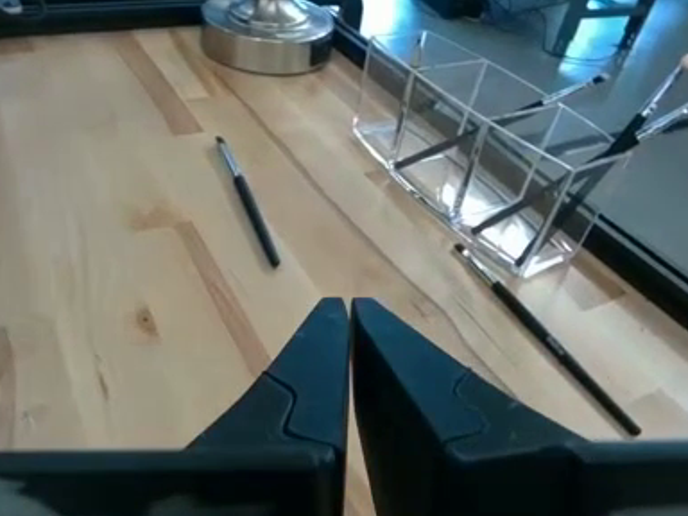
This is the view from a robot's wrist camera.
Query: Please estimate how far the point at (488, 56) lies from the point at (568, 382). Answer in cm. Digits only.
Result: 292.9
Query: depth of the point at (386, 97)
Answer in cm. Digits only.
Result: 50.9
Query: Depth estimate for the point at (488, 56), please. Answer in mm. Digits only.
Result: 2954
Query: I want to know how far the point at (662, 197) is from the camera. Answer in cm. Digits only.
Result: 214.5
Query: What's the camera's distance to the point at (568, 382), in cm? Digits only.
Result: 30.2
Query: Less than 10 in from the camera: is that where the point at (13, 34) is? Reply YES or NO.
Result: NO.
